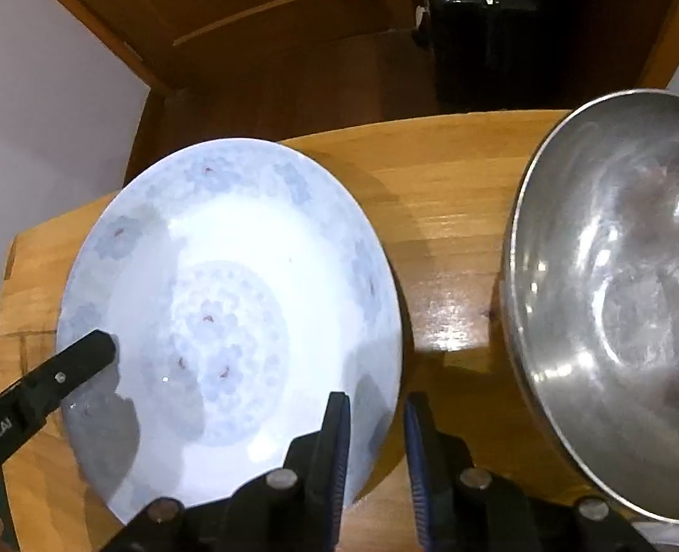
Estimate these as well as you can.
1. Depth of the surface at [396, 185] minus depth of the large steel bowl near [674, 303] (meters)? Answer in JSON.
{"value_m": 0.073}
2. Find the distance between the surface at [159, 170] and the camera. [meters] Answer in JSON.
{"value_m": 0.168}
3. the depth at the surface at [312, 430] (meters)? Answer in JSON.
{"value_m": 0.136}
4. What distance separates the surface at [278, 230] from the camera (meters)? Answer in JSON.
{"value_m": 0.160}
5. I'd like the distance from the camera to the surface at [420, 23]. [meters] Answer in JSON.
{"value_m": 0.723}
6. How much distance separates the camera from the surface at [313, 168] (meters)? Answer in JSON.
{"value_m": 0.142}
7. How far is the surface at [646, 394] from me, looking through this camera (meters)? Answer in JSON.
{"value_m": 0.082}
